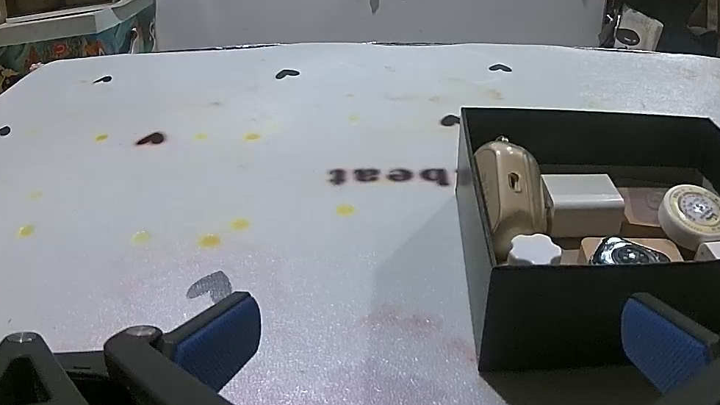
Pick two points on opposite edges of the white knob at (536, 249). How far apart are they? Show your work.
Real size ≈ 3.0 cm
Edge pixels: (508, 250), (562, 249)
Size in pixels = √((562 − 508)² + (250 − 249)²) = 54 px
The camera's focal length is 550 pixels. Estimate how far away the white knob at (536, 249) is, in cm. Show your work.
Distance = focal length × real size ÷ size in pixels = 550 × 3.0 ÷ 54 = 30.6 cm
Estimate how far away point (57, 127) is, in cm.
48.0
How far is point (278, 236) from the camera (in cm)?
35.1
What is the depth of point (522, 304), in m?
0.24
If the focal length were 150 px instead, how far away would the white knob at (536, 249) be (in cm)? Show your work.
Distance = focal length × real size ÷ size in pixels = 150 × 3.0 ÷ 54 = 8.3 cm
